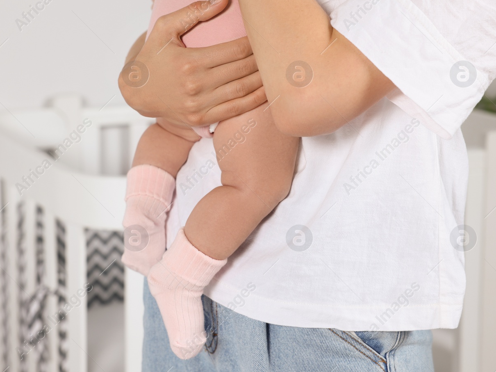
Q1. Confirm or deny: the pink sock seen at <183, 294> is wider than 0.1 m.
A1. No.

Q2. What is the real-world size of the pink sock seen at <183, 294> at its longest? Answer in m.
A2. 0.130 m.

